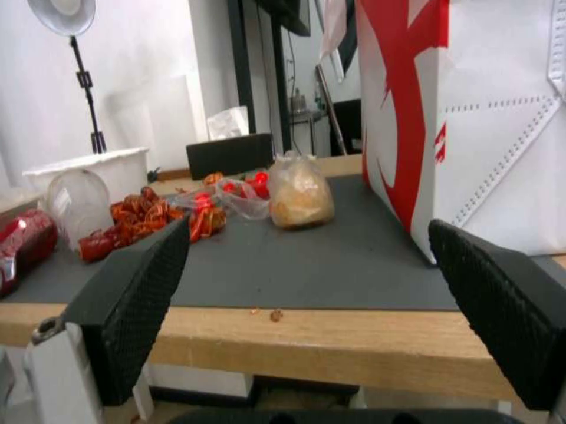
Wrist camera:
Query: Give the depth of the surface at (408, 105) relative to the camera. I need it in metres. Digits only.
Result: 0.25
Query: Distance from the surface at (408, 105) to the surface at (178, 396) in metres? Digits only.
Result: 1.33
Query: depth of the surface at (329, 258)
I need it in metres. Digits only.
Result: 0.28
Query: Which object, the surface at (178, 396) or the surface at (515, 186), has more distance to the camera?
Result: surface at (178, 396)
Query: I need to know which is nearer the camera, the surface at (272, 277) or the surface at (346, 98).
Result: surface at (272, 277)
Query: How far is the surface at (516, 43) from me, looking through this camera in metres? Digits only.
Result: 0.21
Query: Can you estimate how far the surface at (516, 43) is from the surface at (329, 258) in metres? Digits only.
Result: 0.19
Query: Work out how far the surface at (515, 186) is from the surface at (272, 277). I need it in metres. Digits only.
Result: 0.21
